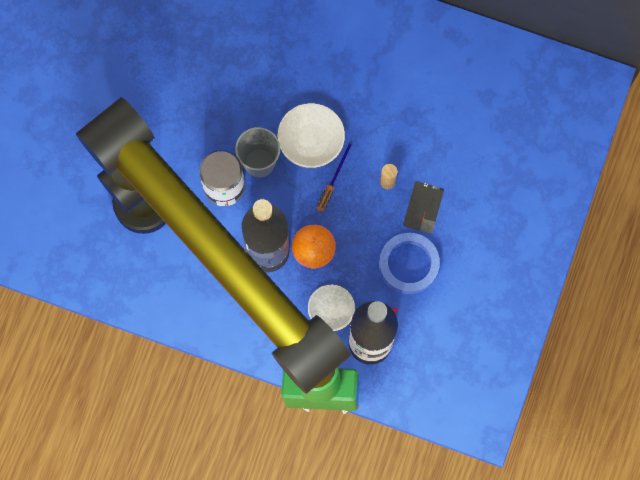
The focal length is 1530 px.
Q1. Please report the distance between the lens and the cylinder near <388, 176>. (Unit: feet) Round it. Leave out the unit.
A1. 9

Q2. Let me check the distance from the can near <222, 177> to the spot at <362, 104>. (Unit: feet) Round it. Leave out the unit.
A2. 1

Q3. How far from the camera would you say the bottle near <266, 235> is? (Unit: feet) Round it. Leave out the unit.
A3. 8

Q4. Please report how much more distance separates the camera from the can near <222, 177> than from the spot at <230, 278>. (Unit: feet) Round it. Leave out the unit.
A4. 1

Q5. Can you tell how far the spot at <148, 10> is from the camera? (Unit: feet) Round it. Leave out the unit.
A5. 9

